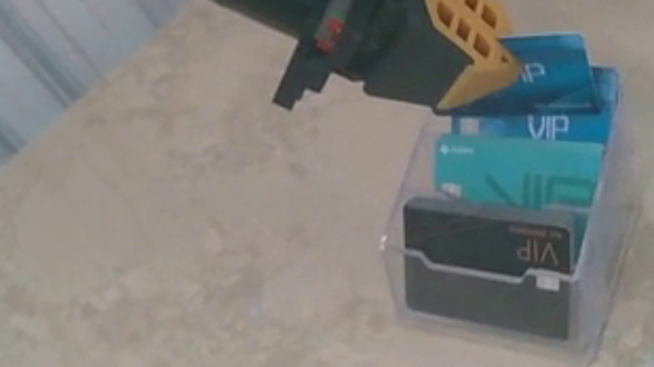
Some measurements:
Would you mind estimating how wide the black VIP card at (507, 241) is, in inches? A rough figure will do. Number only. 1
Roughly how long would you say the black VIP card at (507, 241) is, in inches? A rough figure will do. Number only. 3
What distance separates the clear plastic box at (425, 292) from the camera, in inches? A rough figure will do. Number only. 16
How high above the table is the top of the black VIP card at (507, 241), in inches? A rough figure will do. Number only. 2
